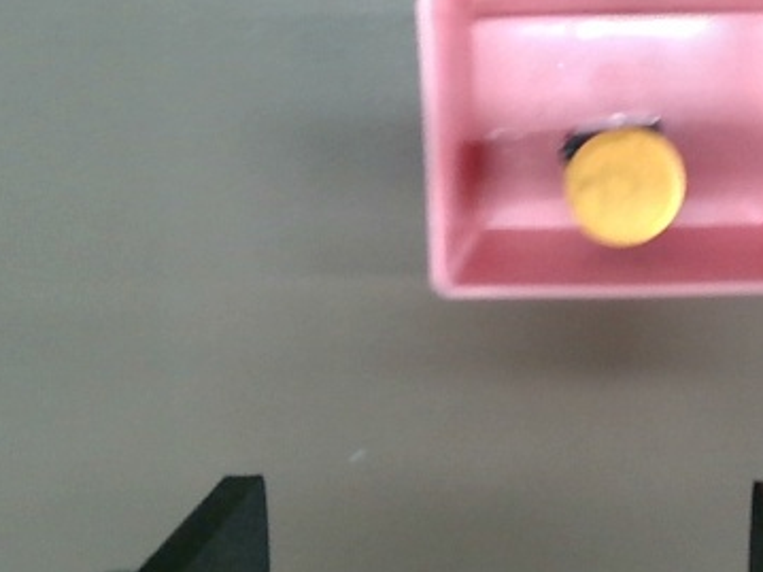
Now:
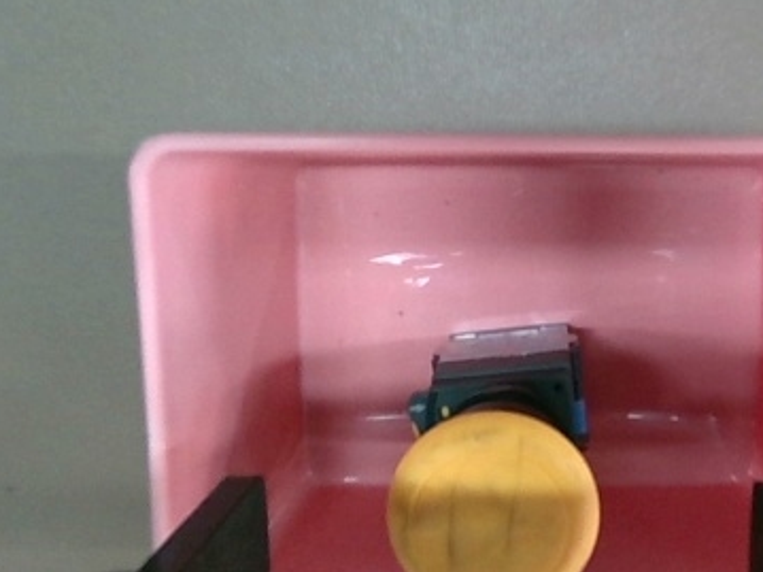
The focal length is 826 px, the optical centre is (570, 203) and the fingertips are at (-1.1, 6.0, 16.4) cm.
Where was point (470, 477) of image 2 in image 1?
[613, 161]
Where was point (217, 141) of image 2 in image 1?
out of view
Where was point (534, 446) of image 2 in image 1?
[647, 146]
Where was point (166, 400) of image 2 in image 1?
[437, 139]
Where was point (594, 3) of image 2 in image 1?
out of view
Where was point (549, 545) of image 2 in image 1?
[656, 200]
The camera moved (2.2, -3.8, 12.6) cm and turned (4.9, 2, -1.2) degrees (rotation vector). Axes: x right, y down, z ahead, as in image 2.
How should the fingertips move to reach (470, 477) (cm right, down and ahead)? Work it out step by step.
Same point in image 1: (613, 161)
Lens distortion: small
With the camera's turn undone = (613, 161) rotated by (-4.9, -2, 1.2) degrees = (584, 232)
Parallax in y = 232 − 477 = -245 px
Pixels from centre = 232 − 203 = 29 px
Depth = (focal length × move down − pixels from centre × move ahead) / parallax = (826 × (-3.8) − 29 × 12.6) / (-245) = (-3138.8 − 365.4) / (-245) = -3504.2 / (-245) = 14.3 cm
Right of the camera = (x − centre x) × depth / focal length = (470 − 570) × 14.3 / 826 = -1.7 cm
Down from the camera = (y − centre y) × depth / focal length = (477 − 203) × 14.3 / 826 = 4.7 cm
From the fingertips = (right, down, depth) − fingertips = (-1.7, 4.7, 14.3) − (-1.1, 6.0, 16.4) = (-0.6, -1.3, -2.1) cm
Between the fingers? maybe
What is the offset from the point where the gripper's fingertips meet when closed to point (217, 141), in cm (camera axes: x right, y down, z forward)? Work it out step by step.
Same point in image 1: out of view, so can't triangulate
Depth by eye ≈ 15.3 cm
Right of the camera = (x − centre x) × depth / focal length = (217 − 570) × 15.3 / 826 = -6.5 cm
Down from the camera = (y − centre y) × depth / focal length = (141 − 203) × 15.3 / 826 = -1.1 cm
From the fingertips = (right, down, depth) − fingertips = (-6.5, -1.1, 15.3) − (-1.1, 6.0, 16.4) = (-5.4, -7.1, -1.1) cm
Between the fingers? no
